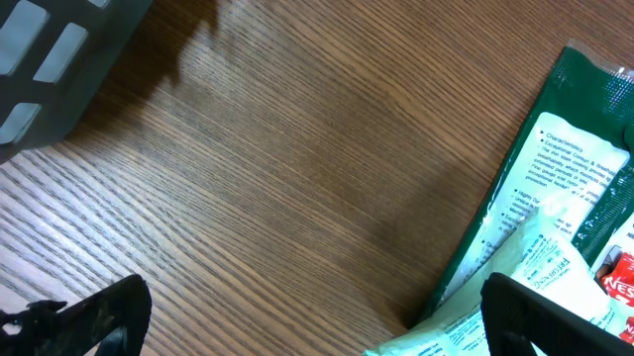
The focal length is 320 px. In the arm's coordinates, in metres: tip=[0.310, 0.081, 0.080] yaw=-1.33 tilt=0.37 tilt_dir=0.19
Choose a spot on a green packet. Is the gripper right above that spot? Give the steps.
Green packet: at (567, 158)
Where the gripper would land: (312, 224)
Gap right in the image ≈ 0.139 m
Gap up in the image ≈ 0.040 m
Image right, in the arm's axes = (cos(yaw), sin(yaw)) = (cos(-1.33), sin(-1.33)) = (0.238, -0.971)
Image up, in the arm's axes = (-sin(yaw), cos(yaw)) = (0.971, 0.238)
Move = gap right · image right + gap up · image up = 0.139 · (0.238, -0.971) + 0.040 · (0.971, 0.238) = (0.072, -0.125) m
New position = tip + move = (0.310, 0.081) + (0.072, -0.125) = (0.382, -0.044) m
Distance to move = √(0.072² + (-0.125)²) = 0.144 m
Lined up (within 0.02 m)? 0.144 ≥ 0.02, so no
